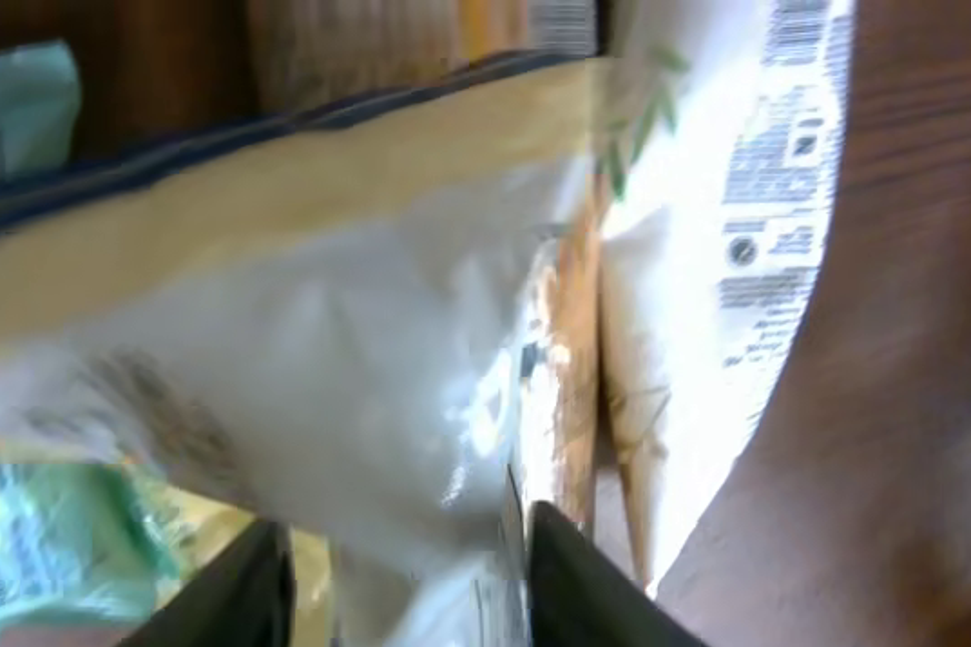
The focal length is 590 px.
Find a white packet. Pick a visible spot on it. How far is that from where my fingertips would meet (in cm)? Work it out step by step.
Where the fingertips would meet: pixel (408, 536), depth: about 9.5 cm
White packet: pixel (727, 91), depth: about 14.0 cm
Forward = object depth - fingertip depth = 14.0 - 9.5 = 4.5 cm
Right of the fingertips: about 7.6 cm
Down from the fingertips: about -9.1 cm
Total distance = sqrt(forward^2 + right^2 + down^2) = sqrt(4.5^2 + 7.6^2 + (-9.1)^2) = 12.7 cm
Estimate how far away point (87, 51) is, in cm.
13.3
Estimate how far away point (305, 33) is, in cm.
11.9
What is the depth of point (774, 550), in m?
0.251
